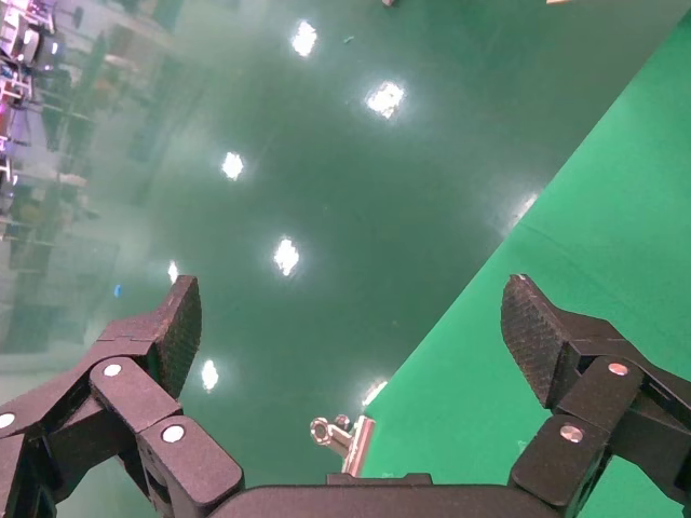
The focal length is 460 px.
The camera sees the spot at pixel <340, 493> at a depth of 7.3 cm.
The distance from the camera to the spot at pixel <417, 421> exceeds that to the spot at pixel <444, 491> by 25.4 cm.
The real-world distance between the spot at pixel <610, 339> and the spot at pixel <340, 493> is approximately 8.6 cm.
For the spot at pixel <618, 323> versus the spot at pixel <0, 491>, closer to the camera is the spot at pixel <0, 491>.
Of the spot at pixel <487, 360> and the spot at pixel <610, 339>, the shallower in depth is the spot at pixel <610, 339>.
A straight line from the spot at pixel <618, 323> to the spot at pixel <417, 421> would be 14.0 cm long.
